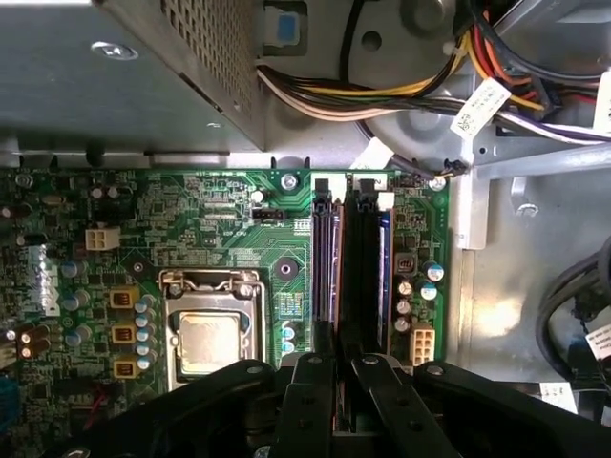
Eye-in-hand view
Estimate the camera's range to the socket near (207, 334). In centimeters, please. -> About 18.9 cm.
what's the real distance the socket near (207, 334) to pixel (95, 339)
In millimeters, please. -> Somewhere around 60 mm.
